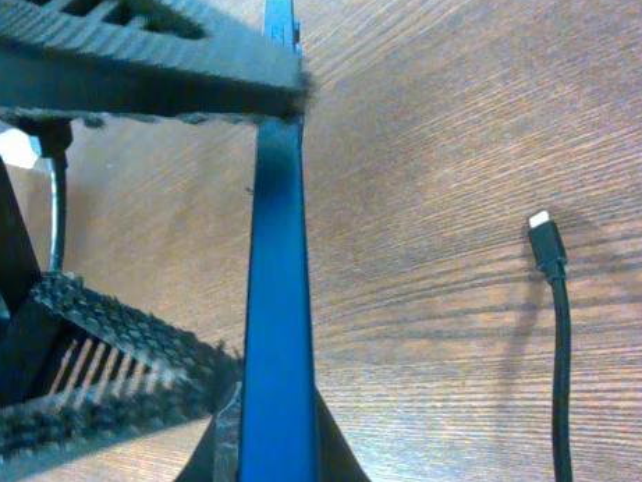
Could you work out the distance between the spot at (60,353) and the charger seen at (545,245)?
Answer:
17.7cm
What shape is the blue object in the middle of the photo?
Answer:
It is a long, narrow, straight strip.
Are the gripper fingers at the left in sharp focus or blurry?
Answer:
Somewhat blurry
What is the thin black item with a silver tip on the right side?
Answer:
A cable with a plug
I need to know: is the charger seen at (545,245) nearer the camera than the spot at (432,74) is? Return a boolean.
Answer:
true
